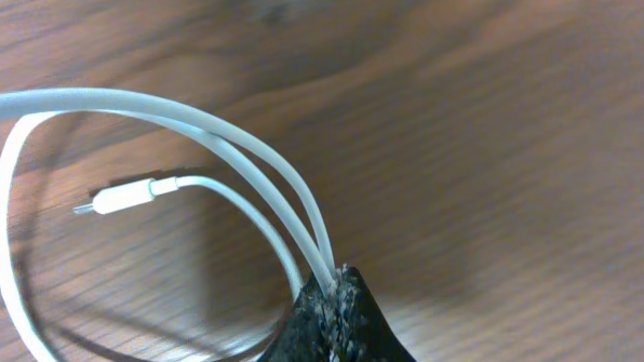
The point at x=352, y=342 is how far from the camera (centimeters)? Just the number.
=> 6.3
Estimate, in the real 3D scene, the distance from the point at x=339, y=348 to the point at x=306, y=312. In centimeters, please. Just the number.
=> 1.4
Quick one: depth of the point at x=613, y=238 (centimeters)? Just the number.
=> 12.3
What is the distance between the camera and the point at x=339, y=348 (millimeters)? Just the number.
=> 62
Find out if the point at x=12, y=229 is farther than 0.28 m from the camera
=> no
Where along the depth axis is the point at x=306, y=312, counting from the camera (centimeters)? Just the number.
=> 7.4
